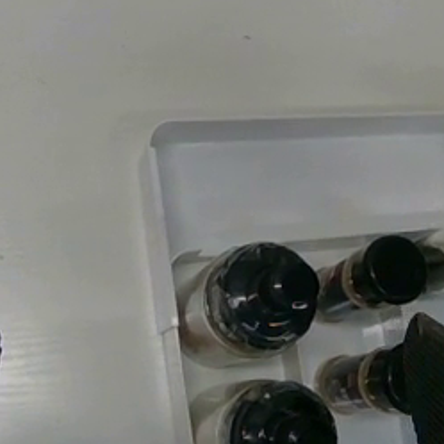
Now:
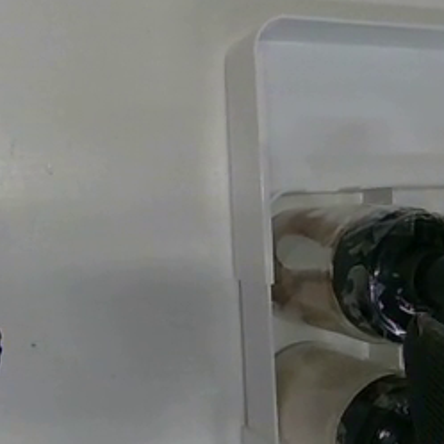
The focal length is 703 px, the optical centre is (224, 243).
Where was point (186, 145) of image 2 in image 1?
[111, 229]
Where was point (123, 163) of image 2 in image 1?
[60, 247]
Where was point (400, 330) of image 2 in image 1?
[256, 336]
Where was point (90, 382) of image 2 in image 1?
[39, 425]
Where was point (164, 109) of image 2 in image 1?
[91, 203]
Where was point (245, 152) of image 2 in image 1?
[154, 228]
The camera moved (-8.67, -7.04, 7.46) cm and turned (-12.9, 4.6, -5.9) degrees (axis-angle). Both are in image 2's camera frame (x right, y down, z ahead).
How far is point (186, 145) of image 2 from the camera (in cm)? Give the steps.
Same point in image 1: (111, 229)
Lens distortion: small
With the camera's turn undone = (111, 229) rotated by (12.9, -4.6, 5.9) degrees = (58, 50)
Parallax in x = 58 - 186 = -128 px
Pixels from centre = 58 - 224 = -166 px
Depth = (focal length * move right - pixels from centre * move ahead) / parallax = (703 * (-8.67) - (-166) * 7.46) / (-128) = (-6095.01 - (-1238.36)) / (-128) = -4856.65 / (-128) = 37.9 cm
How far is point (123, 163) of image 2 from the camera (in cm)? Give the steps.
Same point in image 1: (60, 247)
Lens distortion: small
With the camera's turn undone = (60, 247) rotated by (12.9, -4.6, 5.9) degrees = (3, 64)
Parallax in x = 3 - 123 = -120 px
Pixels from centre = 3 - 224 = -221 px
Depth = (focal length * move right - pixels from centre * move ahead) / parallax = (703 * (-8.67) - (-221) * 7.46) / (-120) = (-6095.01 - (-1648.66)) / (-120) = -4446.35 / (-120) = 37.1 cm
